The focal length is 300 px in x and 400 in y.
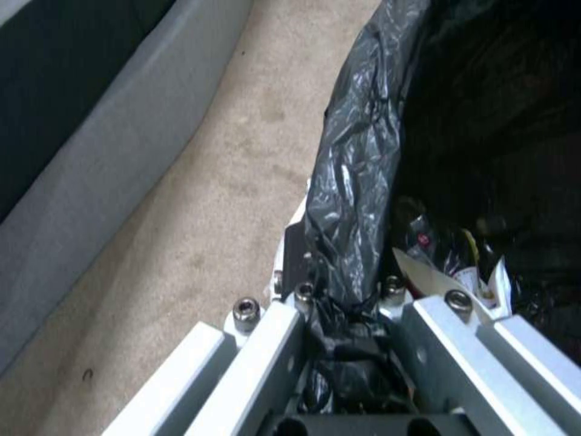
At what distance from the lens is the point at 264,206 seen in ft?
1.866

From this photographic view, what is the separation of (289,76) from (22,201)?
559mm

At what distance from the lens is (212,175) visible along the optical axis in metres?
0.629

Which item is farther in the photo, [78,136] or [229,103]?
[229,103]

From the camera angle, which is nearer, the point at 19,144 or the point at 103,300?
the point at 19,144

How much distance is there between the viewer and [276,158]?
0.621m

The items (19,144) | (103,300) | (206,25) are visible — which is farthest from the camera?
(206,25)

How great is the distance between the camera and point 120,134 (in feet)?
1.744

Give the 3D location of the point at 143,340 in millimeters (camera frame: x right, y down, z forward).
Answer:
(-245, 142, 498)

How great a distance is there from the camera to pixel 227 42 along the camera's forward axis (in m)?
0.790

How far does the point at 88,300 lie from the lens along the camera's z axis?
0.550 meters

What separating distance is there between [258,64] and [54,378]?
66.8 centimetres

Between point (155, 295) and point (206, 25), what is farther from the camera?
point (206, 25)

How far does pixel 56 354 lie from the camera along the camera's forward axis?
51.4cm

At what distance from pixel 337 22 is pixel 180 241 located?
24.60 inches

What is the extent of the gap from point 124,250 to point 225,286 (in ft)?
0.761

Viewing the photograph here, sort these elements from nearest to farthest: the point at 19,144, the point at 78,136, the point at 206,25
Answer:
the point at 19,144
the point at 78,136
the point at 206,25

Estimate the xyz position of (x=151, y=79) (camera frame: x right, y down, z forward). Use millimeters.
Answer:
(-258, -205, 552)

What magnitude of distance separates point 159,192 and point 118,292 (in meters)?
0.174

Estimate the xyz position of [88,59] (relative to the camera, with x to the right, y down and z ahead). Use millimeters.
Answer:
(-302, -187, 442)

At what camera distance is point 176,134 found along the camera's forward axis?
64.6cm

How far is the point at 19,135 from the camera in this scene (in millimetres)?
372

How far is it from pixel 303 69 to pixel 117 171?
461mm
